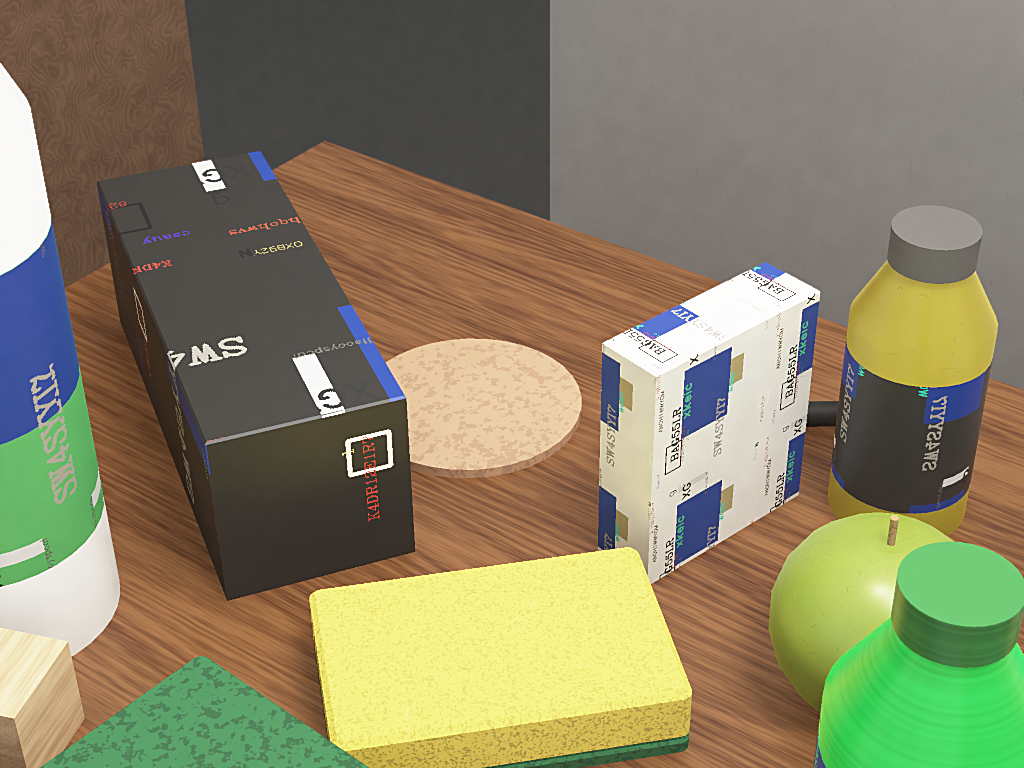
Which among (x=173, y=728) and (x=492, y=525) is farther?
(x=492, y=525)

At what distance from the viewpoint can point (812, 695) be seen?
53.9cm

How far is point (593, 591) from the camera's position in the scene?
0.57 m

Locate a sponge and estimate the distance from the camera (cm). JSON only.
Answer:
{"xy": [502, 666], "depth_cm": 54.6}

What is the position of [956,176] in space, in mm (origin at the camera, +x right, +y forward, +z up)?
(239, 934, 111)

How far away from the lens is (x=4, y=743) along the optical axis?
0.53 metres

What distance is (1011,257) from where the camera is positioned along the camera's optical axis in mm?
937

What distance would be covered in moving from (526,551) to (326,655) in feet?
0.35

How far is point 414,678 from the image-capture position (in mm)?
542

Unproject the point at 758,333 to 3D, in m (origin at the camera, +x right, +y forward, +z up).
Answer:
(0.083, 0.589, 0.017)

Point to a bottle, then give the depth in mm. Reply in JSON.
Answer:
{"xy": [915, 375], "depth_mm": 589}

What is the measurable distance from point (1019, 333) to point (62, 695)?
600mm

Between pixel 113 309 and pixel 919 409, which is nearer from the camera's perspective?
pixel 919 409

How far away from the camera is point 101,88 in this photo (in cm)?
90.3

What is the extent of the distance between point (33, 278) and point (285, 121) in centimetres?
177.5

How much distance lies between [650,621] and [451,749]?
7.9cm

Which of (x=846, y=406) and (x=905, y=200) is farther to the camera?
(x=905, y=200)

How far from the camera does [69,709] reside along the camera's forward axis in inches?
21.83

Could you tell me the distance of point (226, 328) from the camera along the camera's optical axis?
2.054ft
